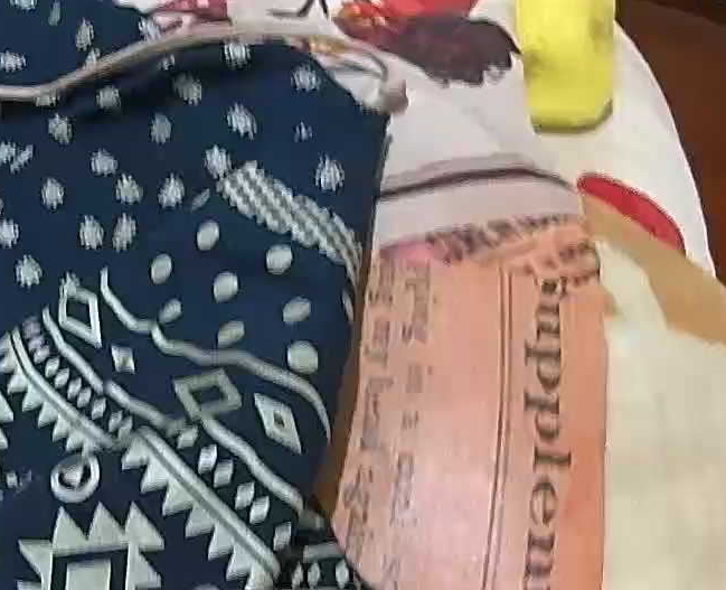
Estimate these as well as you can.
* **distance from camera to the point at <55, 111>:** 24.9 cm
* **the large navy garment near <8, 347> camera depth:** 19.8 cm
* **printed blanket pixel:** <501, 372>
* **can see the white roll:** no
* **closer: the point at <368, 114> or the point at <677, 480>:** the point at <677, 480>
